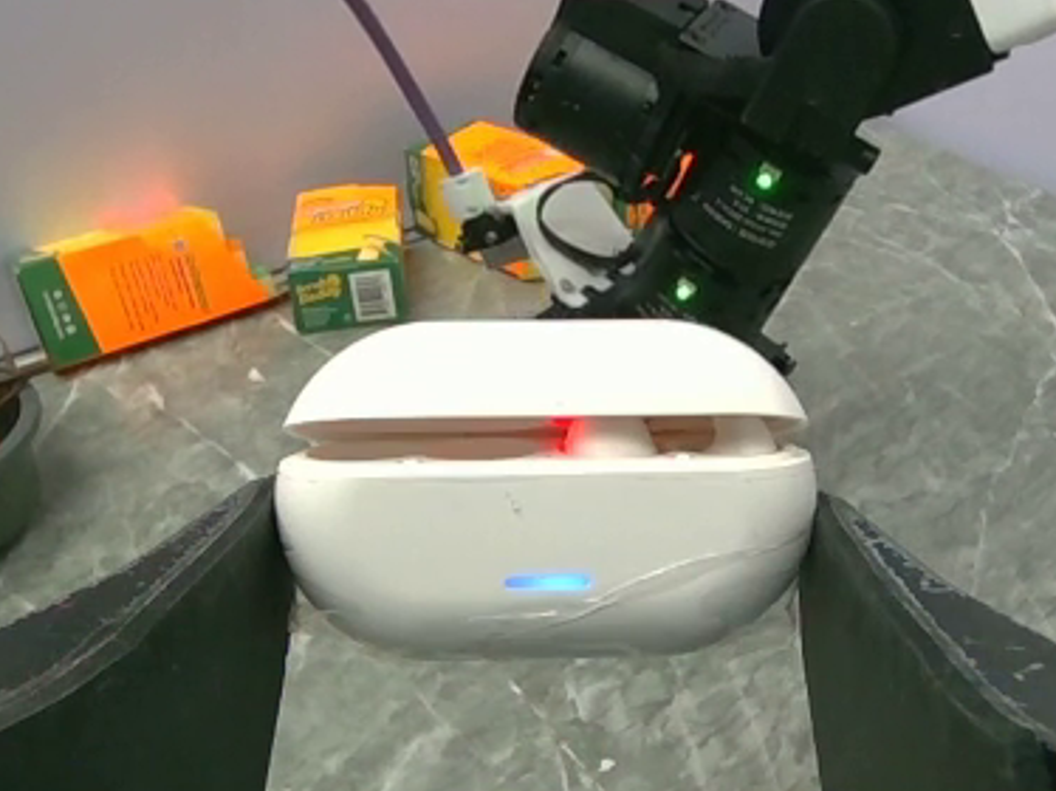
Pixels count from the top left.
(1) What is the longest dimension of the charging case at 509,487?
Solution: Roughly 65 mm.
